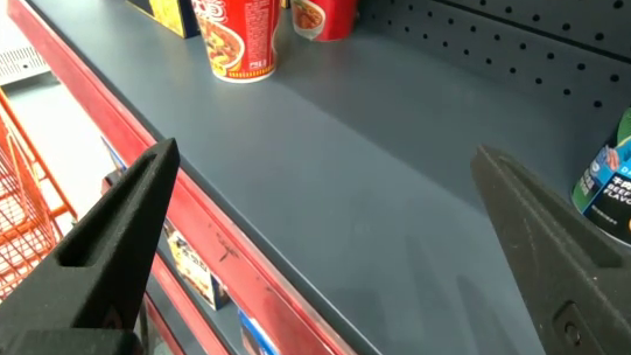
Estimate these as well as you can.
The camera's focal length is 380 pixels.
Query: Distance of the shelf board located at (397, 188) from the lens?
Result: 29.6cm, roughly.
Query: Depth reading at the surface at (130, 119)?
Result: It's roughly 35.7cm from the lens.
Query: Which is further into the scene, the noodle cup located at (235, 13) or the surface at (194, 285)?
Result: The surface at (194, 285) is farther.
Query: Who's closer to the camera, the surface at (103, 27) or the surface at (526, 348)?
Result: Pretty sure it's the surface at (526, 348).
Query: depth of the surface at (516, 140)
Result: 34.3cm or so.
